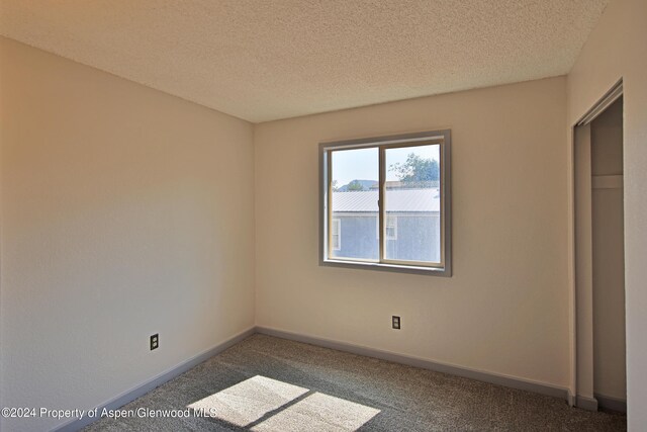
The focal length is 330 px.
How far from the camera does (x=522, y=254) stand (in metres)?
2.57

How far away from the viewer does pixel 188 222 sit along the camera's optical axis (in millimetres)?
2977

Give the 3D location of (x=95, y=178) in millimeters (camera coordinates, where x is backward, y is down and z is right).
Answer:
(-2258, -258, -1569)

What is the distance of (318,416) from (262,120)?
2.89 metres

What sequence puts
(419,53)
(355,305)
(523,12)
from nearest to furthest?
(523,12) → (419,53) → (355,305)

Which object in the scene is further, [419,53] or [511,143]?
[511,143]

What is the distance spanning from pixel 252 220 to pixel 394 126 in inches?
73.3

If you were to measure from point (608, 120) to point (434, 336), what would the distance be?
2.08 meters

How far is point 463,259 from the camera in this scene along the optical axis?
2783mm

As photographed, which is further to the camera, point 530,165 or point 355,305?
point 355,305

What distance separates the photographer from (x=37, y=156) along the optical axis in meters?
1.95

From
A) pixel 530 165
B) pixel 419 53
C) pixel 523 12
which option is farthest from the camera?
pixel 530 165

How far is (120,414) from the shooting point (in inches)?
90.0

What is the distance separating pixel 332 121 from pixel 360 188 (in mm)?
740

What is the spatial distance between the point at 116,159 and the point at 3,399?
1554 mm

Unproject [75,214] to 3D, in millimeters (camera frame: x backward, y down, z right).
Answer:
(-2143, -7, -1621)

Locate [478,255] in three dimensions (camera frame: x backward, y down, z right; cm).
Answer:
(-273, 33, 129)

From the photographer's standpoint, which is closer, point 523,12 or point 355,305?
point 523,12

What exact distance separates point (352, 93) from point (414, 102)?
1.94 ft

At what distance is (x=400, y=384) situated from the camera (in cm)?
266

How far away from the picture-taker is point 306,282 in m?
3.51

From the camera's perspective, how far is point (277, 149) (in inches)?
143

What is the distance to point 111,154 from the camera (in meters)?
2.36
